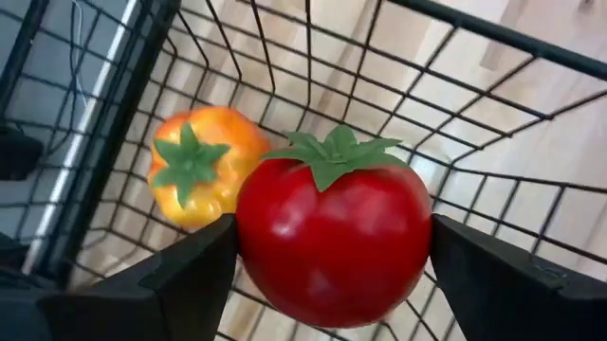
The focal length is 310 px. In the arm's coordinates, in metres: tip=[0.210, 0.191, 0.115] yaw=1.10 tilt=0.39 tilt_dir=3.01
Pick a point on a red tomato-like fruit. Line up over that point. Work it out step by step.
Red tomato-like fruit: pixel (334, 206)
Spot straight below the gripper: (334, 226)
Gap right in the image: about 0.001 m
Gap up in the image: about 0.009 m
Image right, in the arm's axes = (cos(yaw), sin(yaw)) = (cos(1.10), sin(1.10)) = (0.454, 0.891)
Image up, in the arm's axes = (-sin(yaw), cos(yaw)) = (-0.891, 0.454)
Move = gap right * image right + gap up * image up = 0.001 * (0.454, 0.891) + 0.009 * (-0.891, 0.454) = (-0.008, 0.005) m
New position = tip + move = (0.210, 0.191) + (-0.008, 0.005) = (0.202, 0.196) m
Length of the move = sqrt((-0.008)^2 + 0.005^2) = 0.009 m
Lined up to begin with (within 0.02 m)? 0.009 < 0.02, so yes
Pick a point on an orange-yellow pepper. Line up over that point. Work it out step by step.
Orange-yellow pepper: pixel (210, 147)
Spot straight below the gripper: (334, 226)
Gap right in the image: about -0.072 m
Gap up in the image: about 0.035 m
Image right, in the arm's axes = (cos(yaw), sin(yaw)) = (cos(1.10), sin(1.10)) = (0.454, 0.891)
Image up, in the arm's axes = (-sin(yaw), cos(yaw)) = (-0.891, 0.454)
Move = gap right * image right + gap up * image up = -0.072 * (0.454, 0.891) + 0.035 * (-0.891, 0.454) = (-0.064, -0.048) m
New position = tip + move = (0.210, 0.191) + (-0.064, -0.048) = (0.146, 0.143) m
Length of the move = sqrt((-0.064)^2 + (-0.048)^2) = 0.080 m
Lined up to begin with (within 0.02 m)? 0.080 >= 0.02, so no
